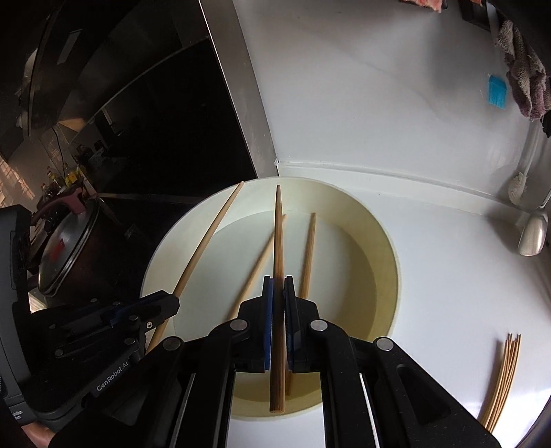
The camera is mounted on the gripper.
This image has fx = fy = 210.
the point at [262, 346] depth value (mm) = 69
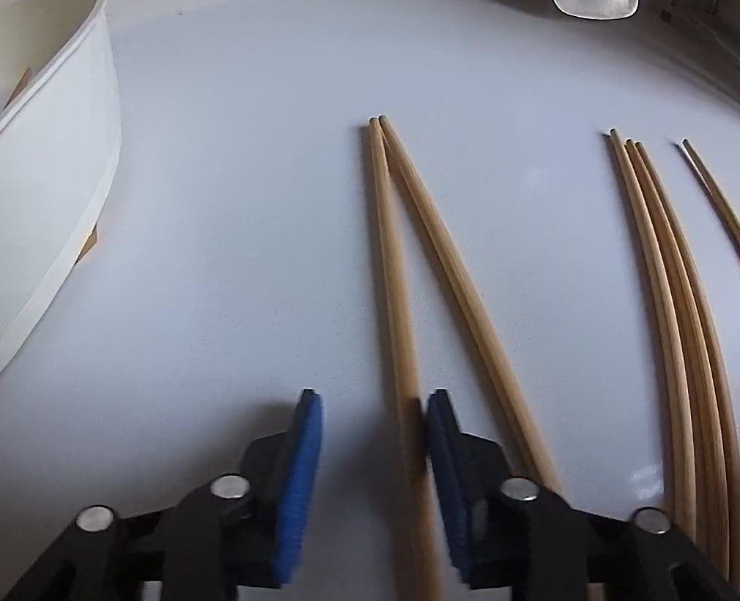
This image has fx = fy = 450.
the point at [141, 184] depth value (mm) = 182
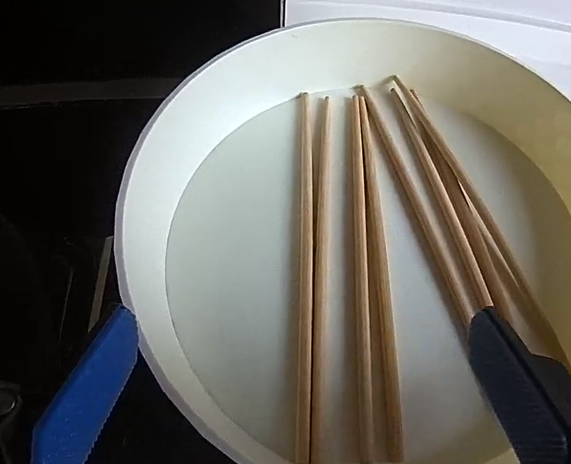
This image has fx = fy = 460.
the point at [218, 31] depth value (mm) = 306
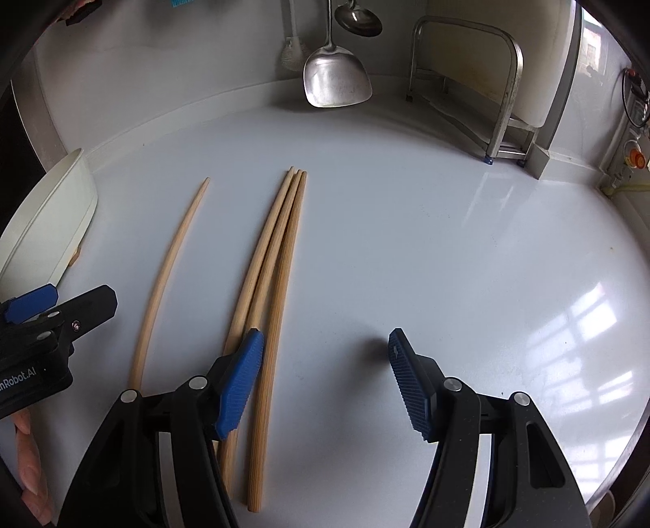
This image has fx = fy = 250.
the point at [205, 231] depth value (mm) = 171
